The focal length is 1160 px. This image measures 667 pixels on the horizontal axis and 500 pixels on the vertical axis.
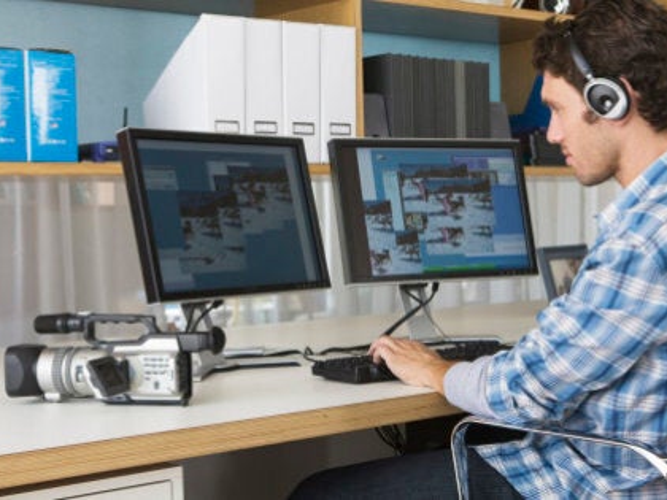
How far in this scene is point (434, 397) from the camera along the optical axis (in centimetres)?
175

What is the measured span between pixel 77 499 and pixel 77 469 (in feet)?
0.18

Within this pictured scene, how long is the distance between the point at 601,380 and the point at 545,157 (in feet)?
6.35

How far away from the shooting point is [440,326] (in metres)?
2.64

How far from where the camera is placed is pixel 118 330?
9.36ft

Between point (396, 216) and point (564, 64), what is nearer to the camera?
point (564, 64)

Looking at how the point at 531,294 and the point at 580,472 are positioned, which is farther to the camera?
the point at 531,294

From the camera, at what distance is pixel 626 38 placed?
1.62m

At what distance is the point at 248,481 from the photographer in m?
2.49

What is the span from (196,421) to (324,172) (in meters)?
1.34

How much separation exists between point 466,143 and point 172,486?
111 cm

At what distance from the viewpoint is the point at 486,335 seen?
236cm

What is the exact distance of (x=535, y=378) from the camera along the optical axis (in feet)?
4.89

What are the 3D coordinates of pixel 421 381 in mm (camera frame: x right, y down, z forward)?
(136, 204, 1792)

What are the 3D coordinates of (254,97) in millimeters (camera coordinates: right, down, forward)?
(-183, -355, 2718)

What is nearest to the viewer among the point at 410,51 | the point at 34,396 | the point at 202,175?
the point at 34,396

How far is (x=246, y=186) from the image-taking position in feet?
6.76

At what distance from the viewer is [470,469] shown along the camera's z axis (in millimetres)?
1681

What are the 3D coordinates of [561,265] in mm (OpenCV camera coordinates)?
(527, 37, 2671)

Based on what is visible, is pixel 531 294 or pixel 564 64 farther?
pixel 531 294

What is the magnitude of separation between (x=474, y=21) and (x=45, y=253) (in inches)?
53.8

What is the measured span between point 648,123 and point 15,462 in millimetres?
957

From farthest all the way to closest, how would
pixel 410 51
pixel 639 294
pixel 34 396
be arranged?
pixel 410 51, pixel 34 396, pixel 639 294
